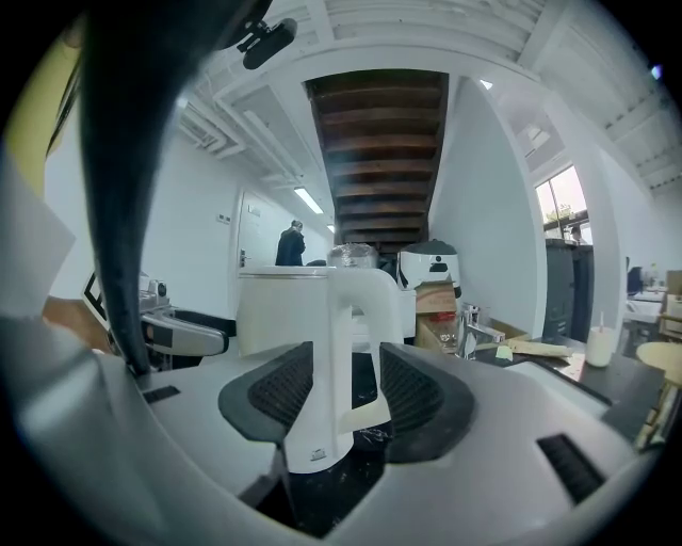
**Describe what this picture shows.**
A fisheye view from a gripper shows a white kettle between its dark fingers, in a white-walled room with a sink, a staircase overhead and a person in dark clothes in the background.

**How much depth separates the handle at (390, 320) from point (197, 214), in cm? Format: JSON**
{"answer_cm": 132.1}

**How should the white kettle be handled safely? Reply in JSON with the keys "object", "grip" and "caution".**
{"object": "white kettle", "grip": "hold it firmly by the handle", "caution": "keep it upright, as it may hold hot water"}

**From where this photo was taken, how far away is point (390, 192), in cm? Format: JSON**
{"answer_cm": 182.2}

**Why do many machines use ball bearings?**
They reduce friction between moving parts so that the parts turn smoothly.

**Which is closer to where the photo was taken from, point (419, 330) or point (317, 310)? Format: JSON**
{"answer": "point (317, 310)"}

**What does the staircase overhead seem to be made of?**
Dark wood

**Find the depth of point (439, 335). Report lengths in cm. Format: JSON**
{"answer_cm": 88.0}

